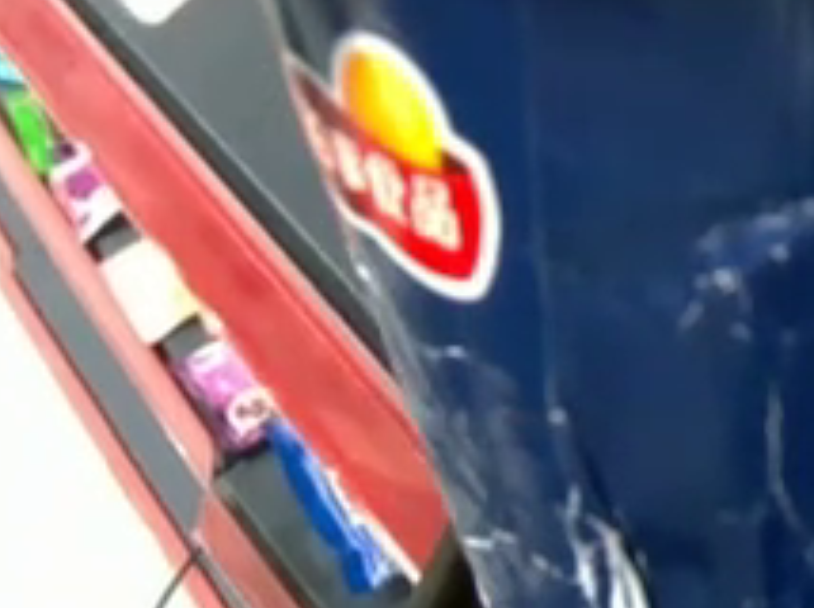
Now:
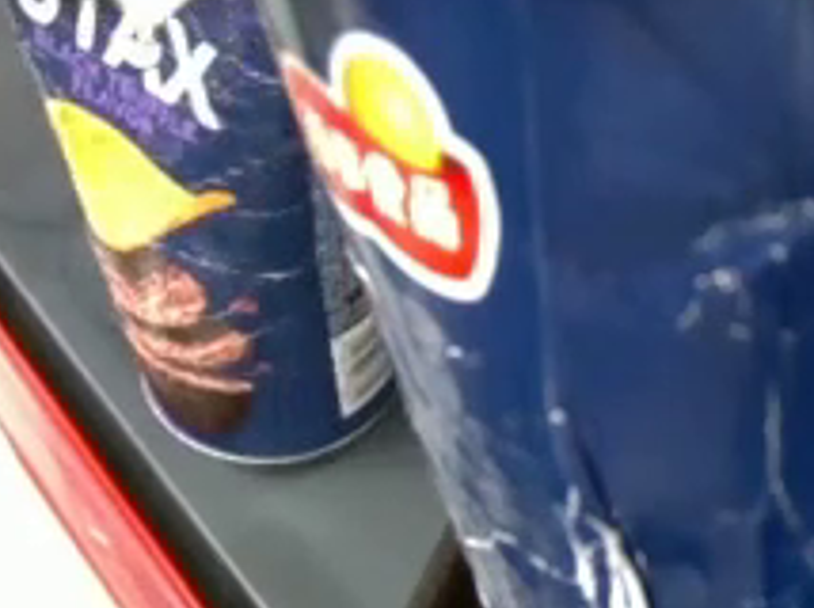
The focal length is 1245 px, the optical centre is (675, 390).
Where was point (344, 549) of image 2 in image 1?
hidden
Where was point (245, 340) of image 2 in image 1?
hidden
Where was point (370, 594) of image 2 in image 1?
hidden
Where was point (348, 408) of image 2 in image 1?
hidden
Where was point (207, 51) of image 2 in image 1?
out of view
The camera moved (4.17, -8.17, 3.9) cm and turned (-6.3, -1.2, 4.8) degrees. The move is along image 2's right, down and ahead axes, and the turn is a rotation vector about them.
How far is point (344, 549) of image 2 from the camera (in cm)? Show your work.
Match in image 1: hidden, so can't triangulate
Depth by eye ≈ 32.1 cm
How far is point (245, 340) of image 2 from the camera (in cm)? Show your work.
Match in image 1: hidden, so can't triangulate
Depth by eye ≈ 29.6 cm
